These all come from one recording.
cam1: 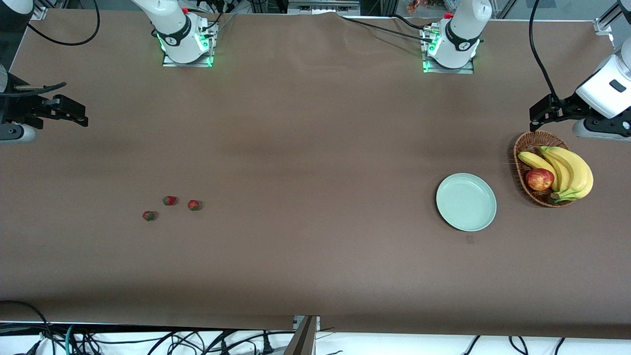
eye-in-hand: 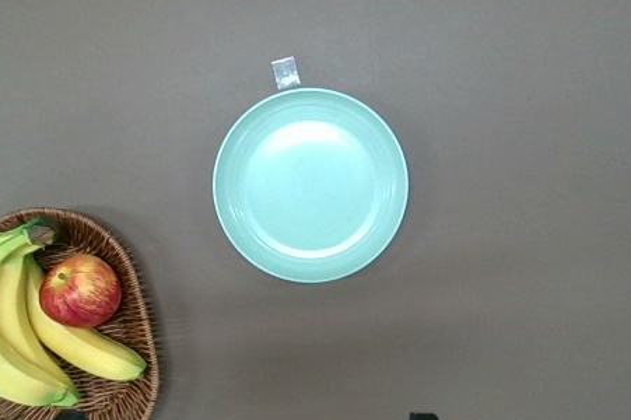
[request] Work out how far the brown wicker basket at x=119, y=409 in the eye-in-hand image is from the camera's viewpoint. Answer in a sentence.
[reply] Its depth is about 602 millimeters.
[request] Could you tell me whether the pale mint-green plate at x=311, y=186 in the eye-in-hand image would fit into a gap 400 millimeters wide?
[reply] yes
